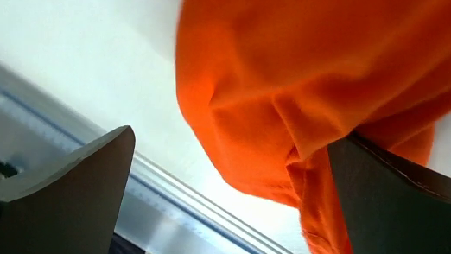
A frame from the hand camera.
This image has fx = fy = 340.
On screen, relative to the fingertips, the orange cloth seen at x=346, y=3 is higher.
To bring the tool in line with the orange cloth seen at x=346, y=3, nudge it right.
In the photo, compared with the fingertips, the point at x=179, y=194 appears lower.
